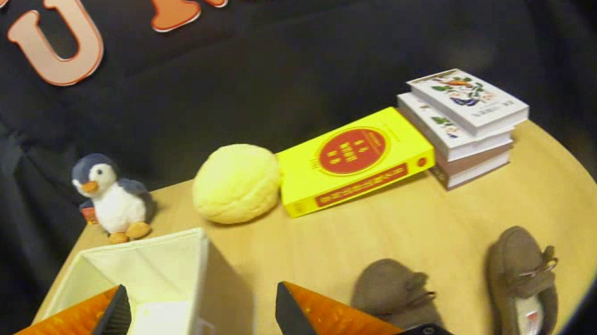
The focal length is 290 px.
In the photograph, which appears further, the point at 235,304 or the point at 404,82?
the point at 404,82

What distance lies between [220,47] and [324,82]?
0.259m

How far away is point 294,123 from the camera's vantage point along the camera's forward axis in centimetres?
72.4

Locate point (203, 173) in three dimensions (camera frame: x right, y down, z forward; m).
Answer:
(-0.161, 0.012, 0.479)

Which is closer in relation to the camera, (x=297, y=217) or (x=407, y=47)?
(x=297, y=217)

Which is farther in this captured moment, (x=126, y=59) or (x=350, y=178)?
(x=126, y=59)

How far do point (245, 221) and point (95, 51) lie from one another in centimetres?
59.6

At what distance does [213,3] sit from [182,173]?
0.528m

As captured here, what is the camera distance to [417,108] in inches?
22.49

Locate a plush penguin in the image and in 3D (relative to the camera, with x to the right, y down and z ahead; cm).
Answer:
[110, 197], at (-35.5, 6.9, 47.3)

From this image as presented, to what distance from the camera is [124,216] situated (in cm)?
48.3

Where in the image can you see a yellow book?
[355, 159]

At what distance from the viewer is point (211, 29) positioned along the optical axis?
1.860 feet

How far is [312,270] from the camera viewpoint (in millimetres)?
389

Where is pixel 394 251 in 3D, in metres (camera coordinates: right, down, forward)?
(0.145, 0.131, 0.389)

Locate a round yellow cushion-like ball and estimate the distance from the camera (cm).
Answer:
(236, 183), 45.9 cm

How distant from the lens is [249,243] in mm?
461

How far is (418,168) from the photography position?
0.468 m

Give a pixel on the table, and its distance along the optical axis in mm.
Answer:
(406, 231), 414 mm

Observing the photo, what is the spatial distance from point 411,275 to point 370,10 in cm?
62.5

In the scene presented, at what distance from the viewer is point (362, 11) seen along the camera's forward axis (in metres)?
0.589
